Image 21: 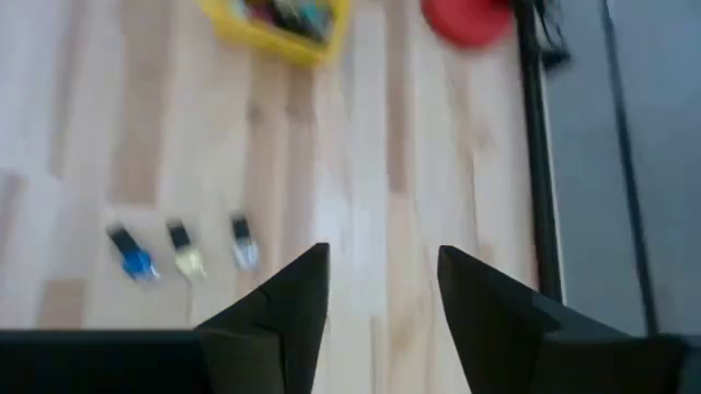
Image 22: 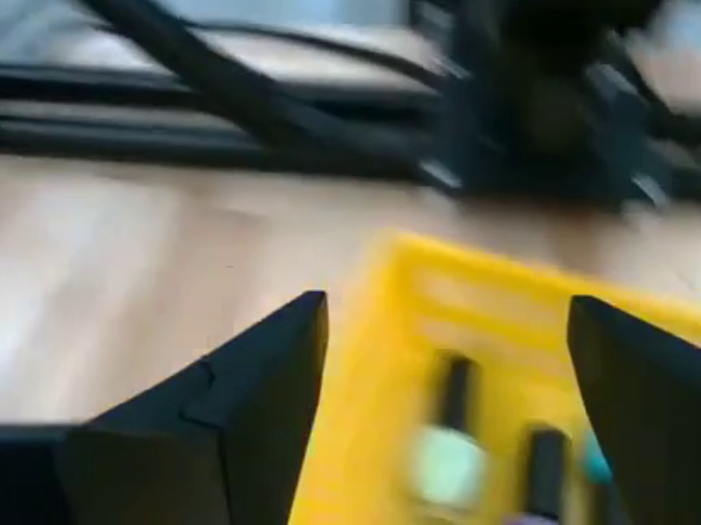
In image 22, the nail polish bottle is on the right.
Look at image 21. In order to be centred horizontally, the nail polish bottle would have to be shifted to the right.
